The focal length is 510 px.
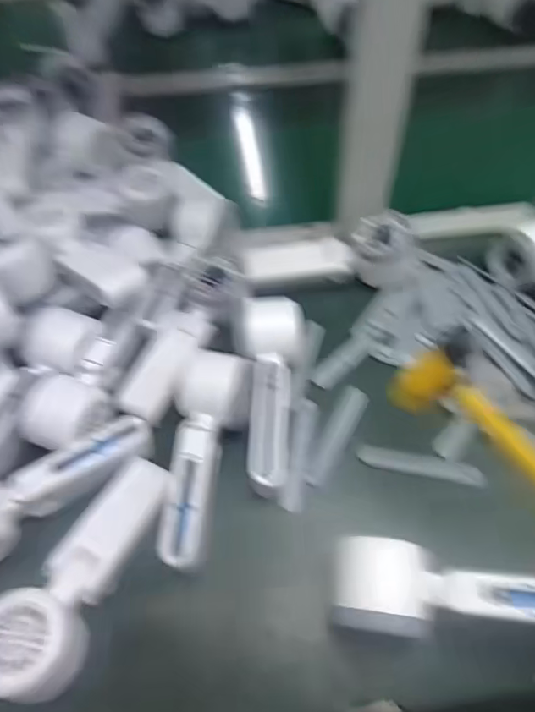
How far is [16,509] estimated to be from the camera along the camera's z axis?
374 mm

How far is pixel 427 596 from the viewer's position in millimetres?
311

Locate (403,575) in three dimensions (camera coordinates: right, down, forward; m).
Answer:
(0.085, 0.137, 0.319)

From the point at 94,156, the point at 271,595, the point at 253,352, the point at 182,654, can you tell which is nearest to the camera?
the point at 182,654

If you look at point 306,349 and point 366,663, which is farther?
point 306,349

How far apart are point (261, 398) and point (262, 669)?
188 millimetres

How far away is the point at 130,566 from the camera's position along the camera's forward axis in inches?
13.78

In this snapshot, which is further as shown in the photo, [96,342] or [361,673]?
[96,342]

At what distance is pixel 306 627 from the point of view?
36.9 cm

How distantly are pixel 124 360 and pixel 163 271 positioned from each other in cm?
9.2

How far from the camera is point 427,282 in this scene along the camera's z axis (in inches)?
19.55

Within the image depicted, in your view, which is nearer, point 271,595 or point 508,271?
point 271,595

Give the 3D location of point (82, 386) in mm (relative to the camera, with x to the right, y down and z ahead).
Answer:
(-150, 24, 413)

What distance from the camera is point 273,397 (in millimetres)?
400

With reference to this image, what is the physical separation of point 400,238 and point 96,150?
1.149 ft

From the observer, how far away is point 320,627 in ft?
1.213

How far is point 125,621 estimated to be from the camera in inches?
13.33

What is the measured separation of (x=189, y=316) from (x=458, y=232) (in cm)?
27.4

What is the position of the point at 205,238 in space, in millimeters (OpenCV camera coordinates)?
(-62, -116, 505)

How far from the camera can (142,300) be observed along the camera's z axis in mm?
457

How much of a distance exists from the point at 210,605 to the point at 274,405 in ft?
0.488

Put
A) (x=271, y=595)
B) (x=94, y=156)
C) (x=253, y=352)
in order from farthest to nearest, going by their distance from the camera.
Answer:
(x=94, y=156), (x=253, y=352), (x=271, y=595)

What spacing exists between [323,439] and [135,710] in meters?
0.225
